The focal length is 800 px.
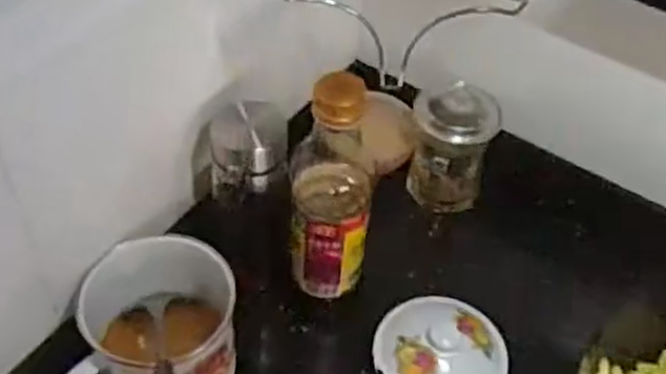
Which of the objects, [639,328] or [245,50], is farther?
[639,328]

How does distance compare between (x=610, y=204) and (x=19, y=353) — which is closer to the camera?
(x=19, y=353)

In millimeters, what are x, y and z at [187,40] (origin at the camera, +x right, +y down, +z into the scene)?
(-114, -115, 634)

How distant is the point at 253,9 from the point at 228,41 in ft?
0.110

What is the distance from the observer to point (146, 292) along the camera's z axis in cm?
69.5

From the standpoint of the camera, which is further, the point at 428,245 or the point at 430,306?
the point at 428,245

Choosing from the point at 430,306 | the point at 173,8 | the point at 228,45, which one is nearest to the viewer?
the point at 173,8

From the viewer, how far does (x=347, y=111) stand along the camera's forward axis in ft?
1.996

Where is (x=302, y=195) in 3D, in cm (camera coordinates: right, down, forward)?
(-2.6, 0.8, 68.8)

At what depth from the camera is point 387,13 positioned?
2.404ft

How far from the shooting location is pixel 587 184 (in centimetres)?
81.0

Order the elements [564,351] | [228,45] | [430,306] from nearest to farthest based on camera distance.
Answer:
[228,45], [430,306], [564,351]

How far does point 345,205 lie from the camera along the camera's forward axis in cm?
66.8

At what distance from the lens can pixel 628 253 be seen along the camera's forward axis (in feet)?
2.626

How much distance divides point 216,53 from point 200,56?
1.7cm

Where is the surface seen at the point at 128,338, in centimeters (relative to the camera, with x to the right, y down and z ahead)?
(-17.3, 12.9, 68.8)

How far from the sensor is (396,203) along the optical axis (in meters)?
0.845

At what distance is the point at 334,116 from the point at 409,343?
0.789 ft

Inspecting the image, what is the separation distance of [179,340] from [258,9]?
293 mm

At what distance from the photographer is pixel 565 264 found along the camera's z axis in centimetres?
82.1

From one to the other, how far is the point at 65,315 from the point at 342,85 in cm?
29.6

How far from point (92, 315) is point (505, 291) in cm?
41.4

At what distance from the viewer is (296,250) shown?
715 millimetres
